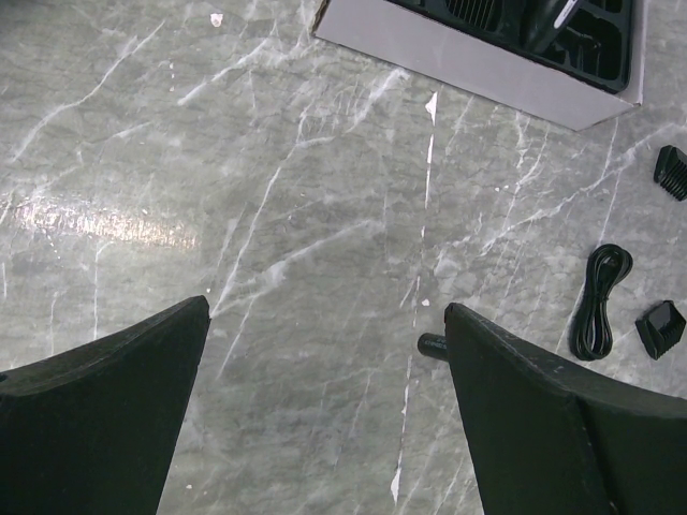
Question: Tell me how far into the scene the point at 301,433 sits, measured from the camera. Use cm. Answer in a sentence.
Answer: The distance between the lens and the point at 301,433 is 29 centimetres.

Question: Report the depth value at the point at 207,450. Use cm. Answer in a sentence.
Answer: From the viewpoint of this photo, the point at 207,450 is 27 centimetres away.

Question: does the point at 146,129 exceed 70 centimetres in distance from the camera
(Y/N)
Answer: N

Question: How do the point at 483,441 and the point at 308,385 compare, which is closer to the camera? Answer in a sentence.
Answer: Checking the point at 483,441 against the point at 308,385, the one with less depth is the point at 483,441.

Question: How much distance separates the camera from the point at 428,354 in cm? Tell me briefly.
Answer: The depth of the point at 428,354 is 33 centimetres.

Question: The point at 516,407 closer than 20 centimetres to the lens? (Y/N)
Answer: Y

